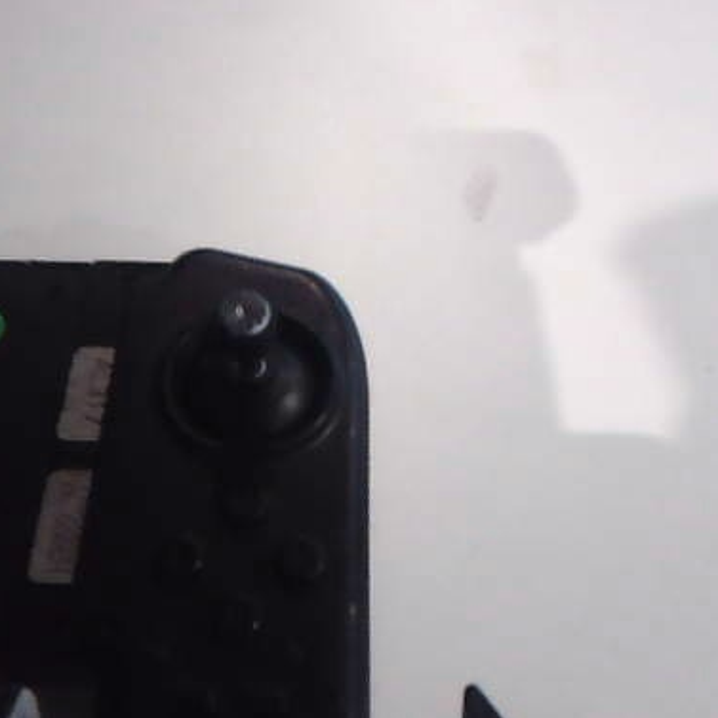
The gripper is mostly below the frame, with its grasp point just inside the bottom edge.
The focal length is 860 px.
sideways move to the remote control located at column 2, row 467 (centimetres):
left: 4.8
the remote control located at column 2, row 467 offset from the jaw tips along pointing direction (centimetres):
5.5
